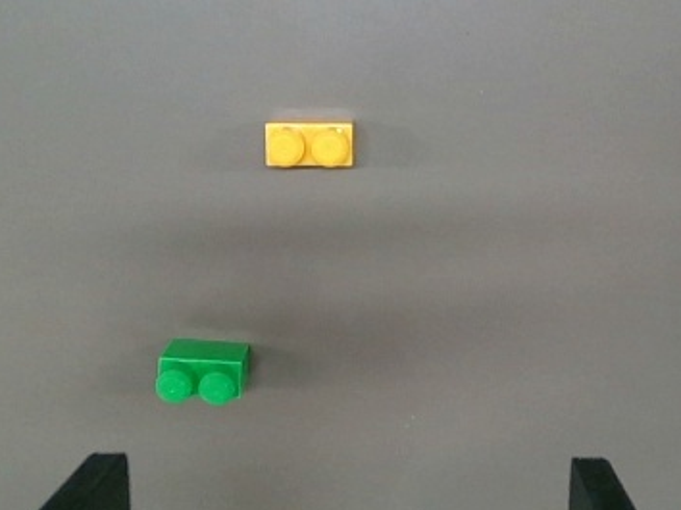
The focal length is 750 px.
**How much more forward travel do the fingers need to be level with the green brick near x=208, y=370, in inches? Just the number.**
15.5

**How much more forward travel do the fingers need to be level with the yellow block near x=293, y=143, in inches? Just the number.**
14.6

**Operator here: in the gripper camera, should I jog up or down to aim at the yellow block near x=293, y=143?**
up

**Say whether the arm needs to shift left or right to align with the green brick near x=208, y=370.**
left

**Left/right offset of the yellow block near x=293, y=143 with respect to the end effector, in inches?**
2.6 to the left

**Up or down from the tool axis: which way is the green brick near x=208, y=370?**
down

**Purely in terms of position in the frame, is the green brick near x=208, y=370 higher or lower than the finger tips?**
higher

